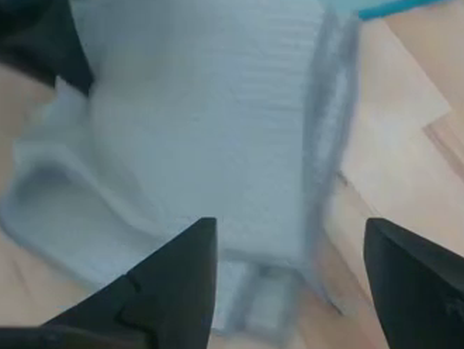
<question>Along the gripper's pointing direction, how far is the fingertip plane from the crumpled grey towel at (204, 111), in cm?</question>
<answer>About 15.0 centimeters</answer>
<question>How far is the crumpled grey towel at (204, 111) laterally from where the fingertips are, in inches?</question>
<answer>Left by 1.4 inches</answer>
